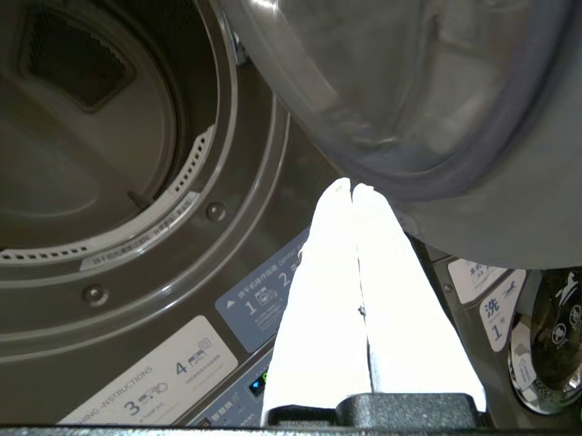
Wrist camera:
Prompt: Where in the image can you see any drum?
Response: 48,122

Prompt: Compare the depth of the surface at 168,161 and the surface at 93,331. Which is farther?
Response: the surface at 168,161

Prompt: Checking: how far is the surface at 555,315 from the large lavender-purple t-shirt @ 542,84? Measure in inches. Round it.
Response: no large lavender-purple t-shirt visible

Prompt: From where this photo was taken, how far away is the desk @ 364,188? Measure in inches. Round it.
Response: desk not visible

